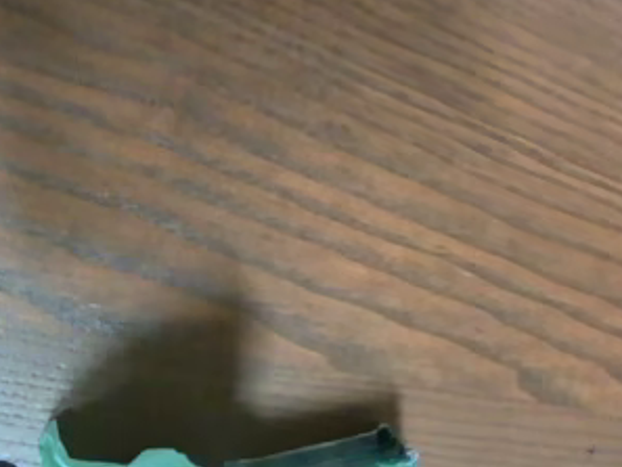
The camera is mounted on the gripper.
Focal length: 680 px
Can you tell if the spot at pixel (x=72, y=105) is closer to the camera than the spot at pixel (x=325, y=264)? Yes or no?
yes
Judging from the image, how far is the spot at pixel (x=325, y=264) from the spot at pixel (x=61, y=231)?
About 8.3cm, straight-line.
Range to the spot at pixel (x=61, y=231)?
It's 20.0cm away.
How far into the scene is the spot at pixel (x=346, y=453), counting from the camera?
Roughly 22.2cm.
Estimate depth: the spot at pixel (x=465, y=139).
It's roughly 24.2cm from the lens.
